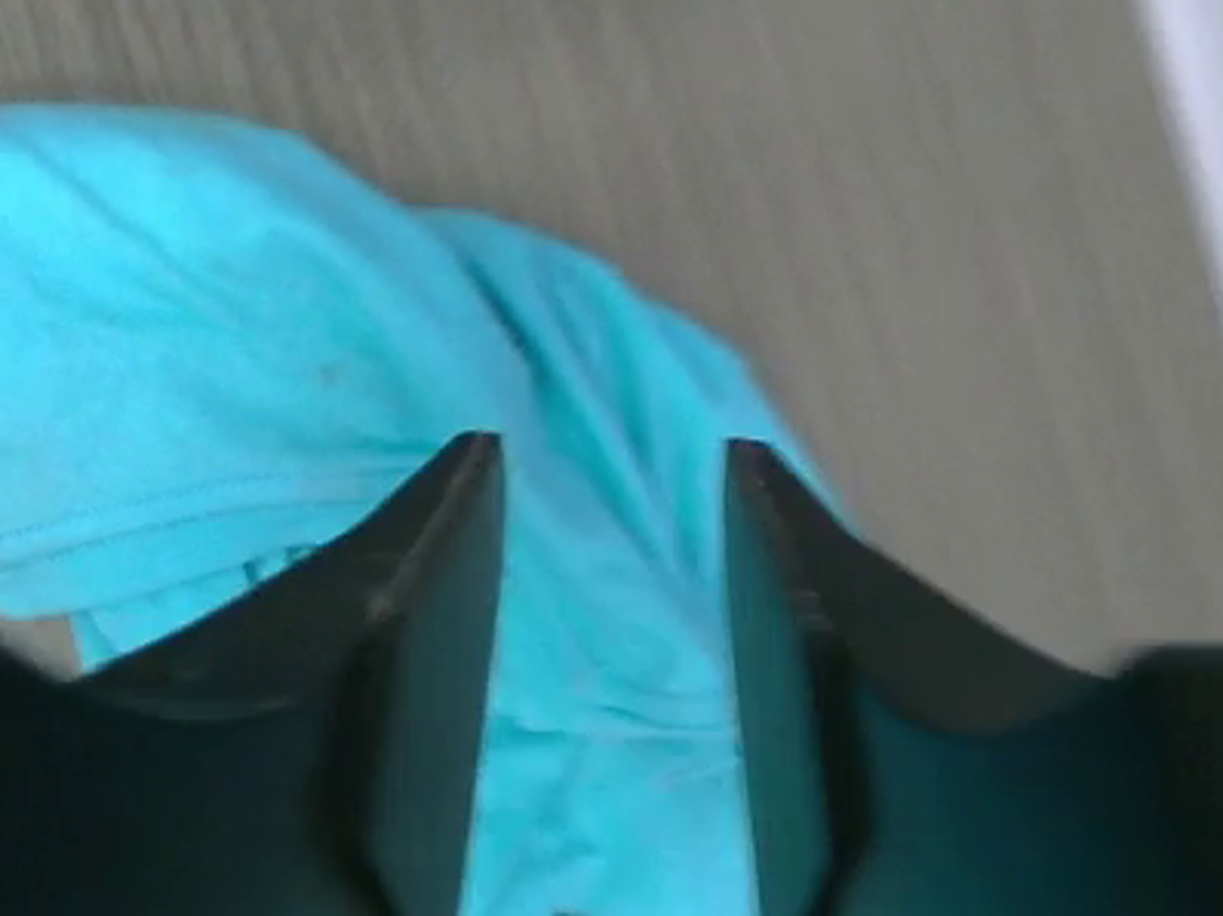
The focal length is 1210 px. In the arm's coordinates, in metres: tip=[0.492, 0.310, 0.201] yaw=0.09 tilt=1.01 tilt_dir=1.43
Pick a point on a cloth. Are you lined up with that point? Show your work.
Cloth: at (109, 358)
Where the gripper would land if it went straight down: (384, 453)
Gap right in the image ≈ -0.065 m
Gap up in the image ≈ 0.021 m
Image right, in the arm's axes = (cos(yaw), sin(yaw)) = (cos(0.09), sin(0.09)) = (0.996, 0.090)
Image up, in the arm's axes = (-sin(yaw), cos(yaw)) = (-0.090, 0.996)
Move = gap right × image right + gap up × image up = -0.065 × (0.996, 0.090) + 0.021 × (-0.090, 0.996) = (-0.067, 0.015) m
New position = tip + move = (0.492, 0.310) + (-0.067, 0.015) = (0.425, 0.325) m
Distance to move = √((-0.067)² + 0.015²) = 0.069 m
Lined up (within 0.02 m)? 0.069 ≥ 0.02, so no
